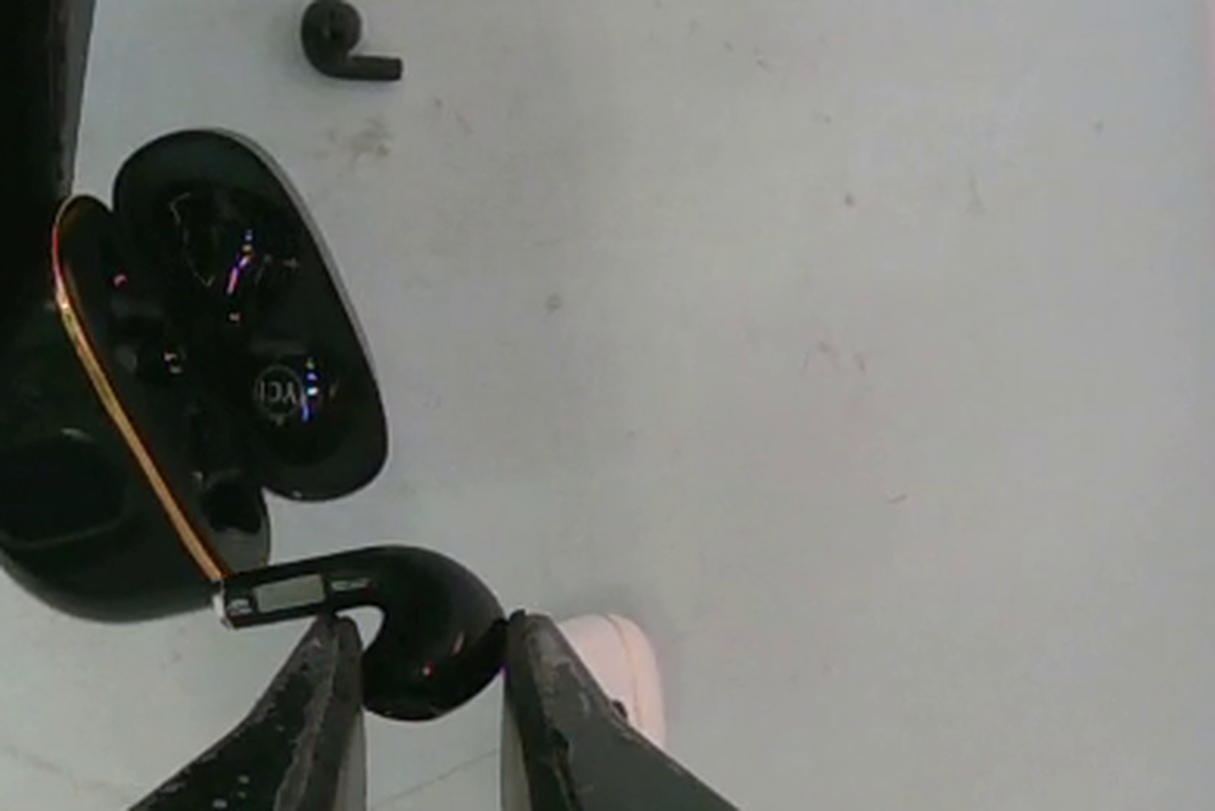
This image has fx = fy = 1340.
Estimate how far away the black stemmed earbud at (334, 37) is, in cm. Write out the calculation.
Real size ≈ 2.5 cm
Edges: (308, 7), (373, 82)
Size in the image = √((373 − 308)² + (82 − 7)²) = 99 px
Depth = focal length × real size / size in the image = 1340 × 2.5 / 99 = 33.8 cm
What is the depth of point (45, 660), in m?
0.30
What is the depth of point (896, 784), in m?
0.47
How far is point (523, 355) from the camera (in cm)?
37.4
